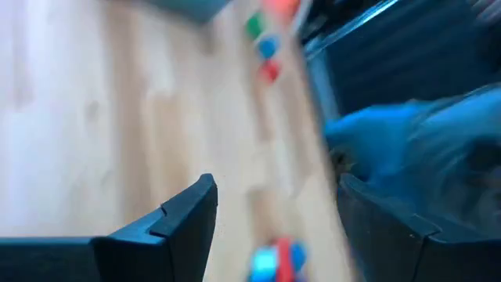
How far forward of the tool tip is the green block located at (254,27), along the tool axis?
Around 0.419 m.
End effector frame, image vertical: up or down toward the green block located at (254,27)?
Up.
What lateral correction lines the TCP up with the green block located at (254,27)?
Left: 0.008 m.
